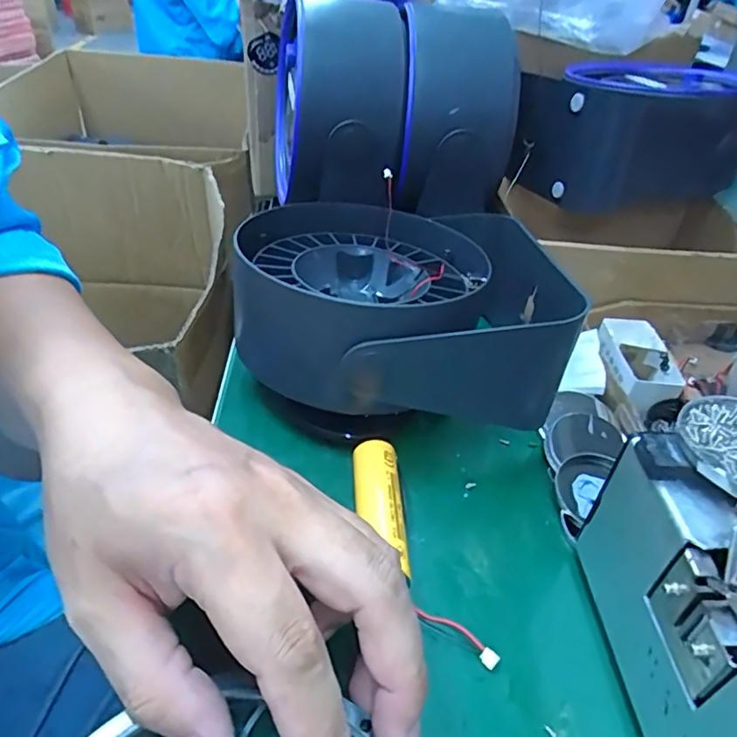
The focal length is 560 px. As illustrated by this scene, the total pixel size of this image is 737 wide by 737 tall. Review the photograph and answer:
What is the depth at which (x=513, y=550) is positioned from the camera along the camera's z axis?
273 mm

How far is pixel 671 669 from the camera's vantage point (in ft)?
0.626

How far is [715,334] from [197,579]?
0.388 meters

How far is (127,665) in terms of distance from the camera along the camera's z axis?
17.7 cm

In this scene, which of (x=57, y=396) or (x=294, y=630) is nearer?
(x=294, y=630)

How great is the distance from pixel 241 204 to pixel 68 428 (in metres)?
0.774

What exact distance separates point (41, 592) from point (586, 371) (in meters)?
0.353

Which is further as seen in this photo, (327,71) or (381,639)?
(327,71)

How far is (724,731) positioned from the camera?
0.167 m

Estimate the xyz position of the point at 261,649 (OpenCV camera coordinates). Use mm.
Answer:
(-30, 80, 159)

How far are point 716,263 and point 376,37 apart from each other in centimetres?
26.6

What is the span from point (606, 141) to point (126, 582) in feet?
1.384

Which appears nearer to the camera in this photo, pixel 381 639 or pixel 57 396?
pixel 381 639

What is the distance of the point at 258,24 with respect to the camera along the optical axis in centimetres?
43.9

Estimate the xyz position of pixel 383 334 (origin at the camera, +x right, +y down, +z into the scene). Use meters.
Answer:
(0.007, -0.016, 0.265)

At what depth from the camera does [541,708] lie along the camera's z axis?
0.216 metres

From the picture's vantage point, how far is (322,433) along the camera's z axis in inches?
12.24

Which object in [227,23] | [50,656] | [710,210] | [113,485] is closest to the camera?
[113,485]

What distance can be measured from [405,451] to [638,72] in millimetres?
366

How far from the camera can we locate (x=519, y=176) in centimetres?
42.8

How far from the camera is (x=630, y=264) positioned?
377mm

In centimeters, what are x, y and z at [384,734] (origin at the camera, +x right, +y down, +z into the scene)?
(0.5, 11.7, 18.0)

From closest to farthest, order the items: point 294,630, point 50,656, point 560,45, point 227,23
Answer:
1. point 294,630
2. point 50,656
3. point 560,45
4. point 227,23
